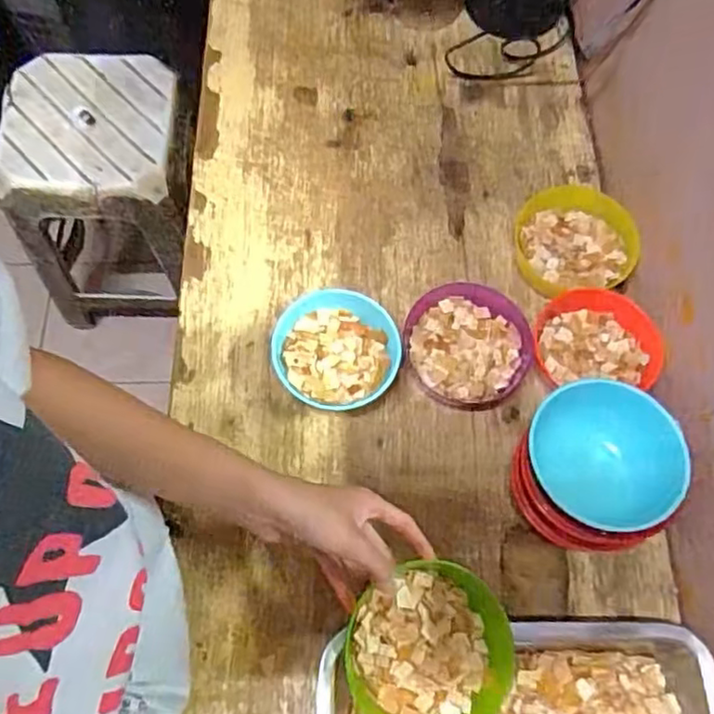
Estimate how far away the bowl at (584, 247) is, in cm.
65.4
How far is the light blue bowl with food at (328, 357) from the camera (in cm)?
59.8
